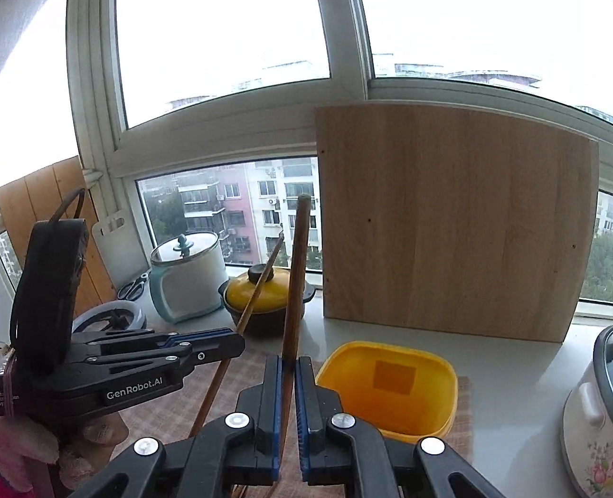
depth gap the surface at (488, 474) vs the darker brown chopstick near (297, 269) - 3 in
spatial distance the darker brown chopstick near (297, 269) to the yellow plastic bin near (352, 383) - 9 in
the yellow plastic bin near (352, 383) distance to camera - 13 in
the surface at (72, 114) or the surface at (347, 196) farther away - The surface at (72, 114)
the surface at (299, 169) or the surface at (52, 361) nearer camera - The surface at (52, 361)
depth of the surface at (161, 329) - 23 in
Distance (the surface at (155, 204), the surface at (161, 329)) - 17 in
